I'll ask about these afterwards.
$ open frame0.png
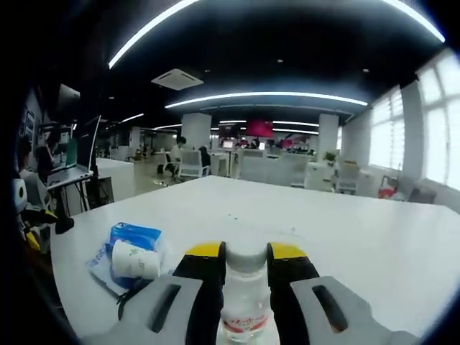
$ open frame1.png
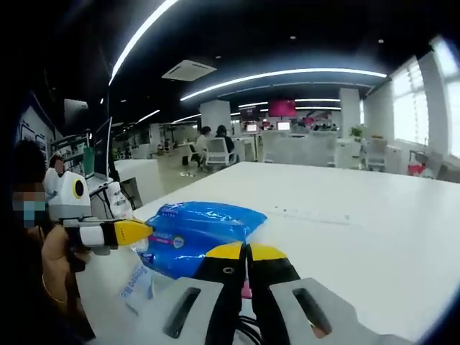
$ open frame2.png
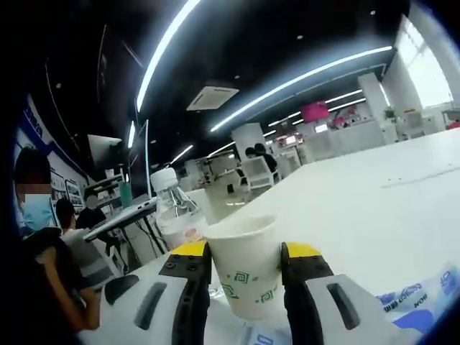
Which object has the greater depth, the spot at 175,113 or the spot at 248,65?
the spot at 175,113
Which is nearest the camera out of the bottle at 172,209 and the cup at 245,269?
the cup
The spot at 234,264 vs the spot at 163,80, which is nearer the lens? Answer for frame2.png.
the spot at 234,264
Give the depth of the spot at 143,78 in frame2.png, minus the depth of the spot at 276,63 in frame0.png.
-0.84 meters
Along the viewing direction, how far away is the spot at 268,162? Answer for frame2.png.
about 2.87 meters
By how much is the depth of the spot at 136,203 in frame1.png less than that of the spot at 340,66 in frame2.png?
1.22 meters
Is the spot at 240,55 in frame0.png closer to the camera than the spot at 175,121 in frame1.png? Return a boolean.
true
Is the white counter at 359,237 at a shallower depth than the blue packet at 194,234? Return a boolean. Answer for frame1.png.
false
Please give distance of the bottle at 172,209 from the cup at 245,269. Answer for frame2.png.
about 0.10 meters
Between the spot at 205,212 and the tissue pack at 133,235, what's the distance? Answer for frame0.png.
about 0.32 meters
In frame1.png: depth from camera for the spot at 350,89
about 3.82 meters
